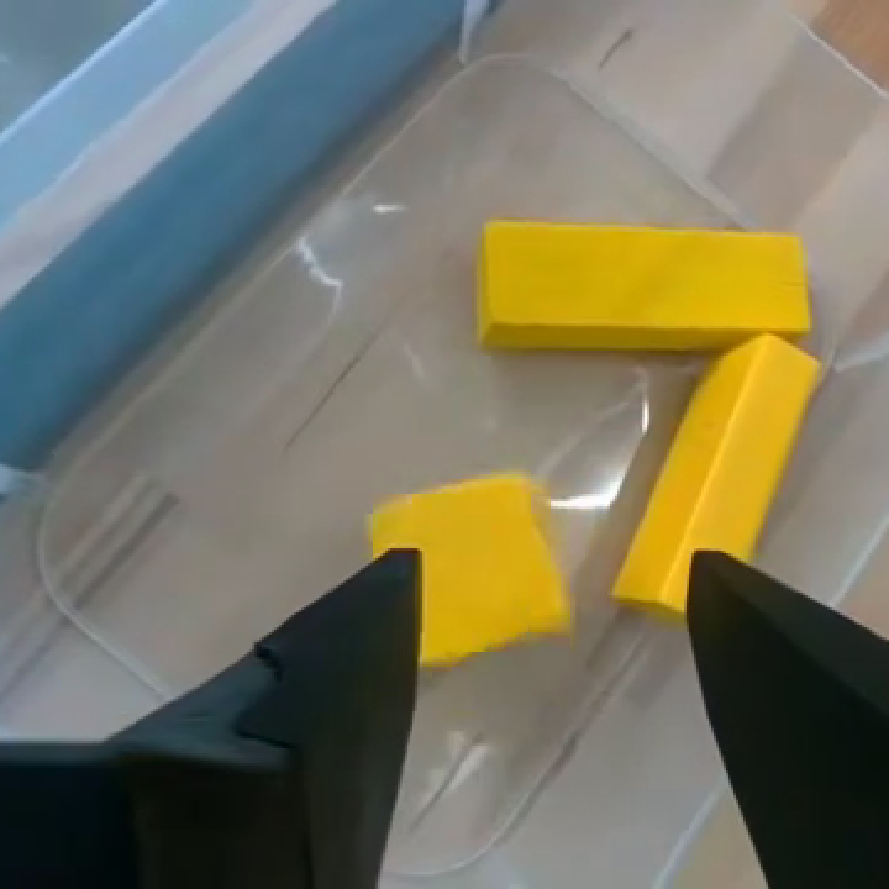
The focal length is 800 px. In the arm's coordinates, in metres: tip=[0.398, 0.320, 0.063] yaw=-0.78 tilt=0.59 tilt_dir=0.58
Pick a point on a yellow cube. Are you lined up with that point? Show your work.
Yellow cube: pixel (472, 574)
Going straight down, the gripper lands at: (525, 602)
Offset right in the picture ≈ -0.009 m
Offset up in the picture ≈ 0.005 m
Picture right, in the arm's axes = (cos(yaw), sin(yaw)) = (cos(-0.78), sin(-0.78)) = (0.711, -0.703)
Picture up, in the arm's axes = (-sin(yaw), cos(yaw)) = (0.703, 0.711)
Move = offset right * picture right + offset up * picture up = -0.009 * (0.711, -0.703) + 0.005 * (0.703, 0.711) = (-0.003, 0.010) m
Target = tip + move = (0.398, 0.320) + (-0.003, 0.010) = (0.395, 0.330) m
Length of the move = sqrt((-0.003)^2 + 0.010^2) = 0.010 m
Lined up (within 0.02 m)? 0.010 < 0.02, so yes
